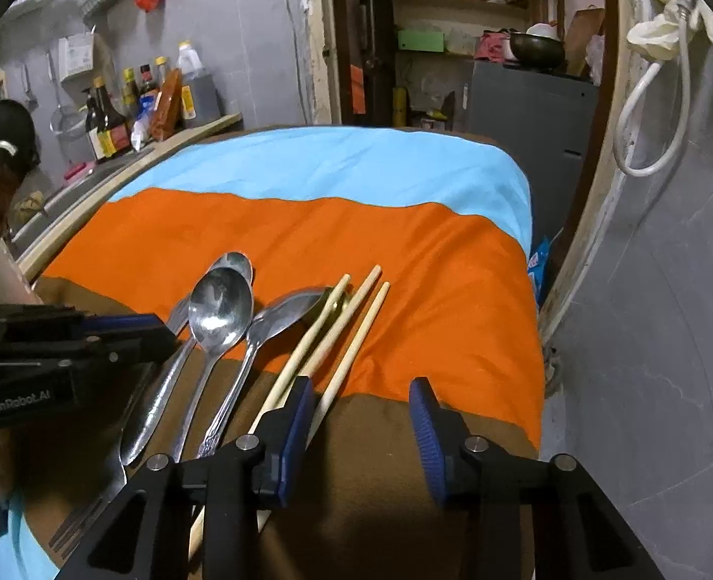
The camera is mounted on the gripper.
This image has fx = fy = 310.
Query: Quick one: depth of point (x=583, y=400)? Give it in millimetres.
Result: Maybe 672 millimetres.
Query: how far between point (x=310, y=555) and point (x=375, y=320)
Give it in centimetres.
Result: 11.6 centimetres or so.
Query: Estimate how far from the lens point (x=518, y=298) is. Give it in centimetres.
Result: That's 17.2 centimetres.
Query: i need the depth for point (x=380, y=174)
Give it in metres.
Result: 0.263 metres, roughly.
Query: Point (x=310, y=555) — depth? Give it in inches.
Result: Estimated at 3.0 inches.
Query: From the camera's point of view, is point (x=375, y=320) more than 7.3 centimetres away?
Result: yes
